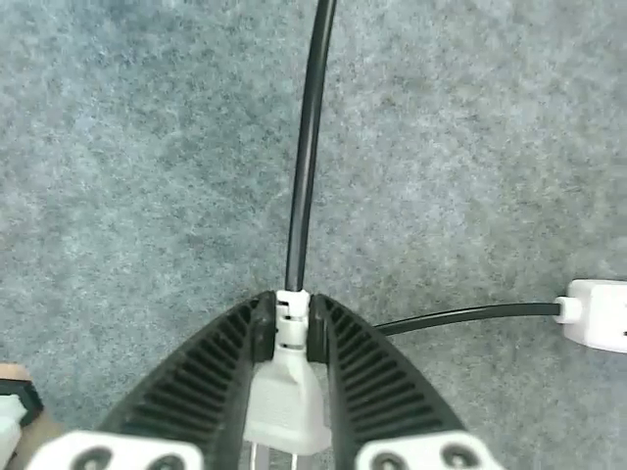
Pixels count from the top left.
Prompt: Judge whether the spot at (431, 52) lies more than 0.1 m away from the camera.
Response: Yes

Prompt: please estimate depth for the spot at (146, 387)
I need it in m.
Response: 0.088 m

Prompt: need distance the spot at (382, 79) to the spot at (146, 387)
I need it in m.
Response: 0.158 m

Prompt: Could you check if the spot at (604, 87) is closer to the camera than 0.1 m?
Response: No

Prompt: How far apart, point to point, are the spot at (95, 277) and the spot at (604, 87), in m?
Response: 0.244 m

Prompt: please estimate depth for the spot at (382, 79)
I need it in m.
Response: 0.195 m

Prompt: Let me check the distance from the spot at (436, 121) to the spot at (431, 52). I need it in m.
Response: 0.030 m

